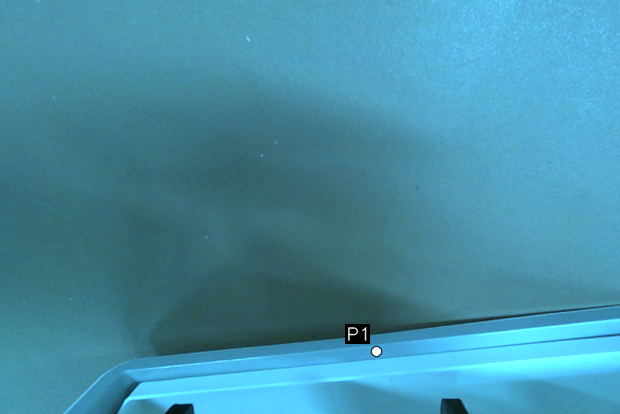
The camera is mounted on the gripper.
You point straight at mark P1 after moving 2.4cm right and 1.3cm up.
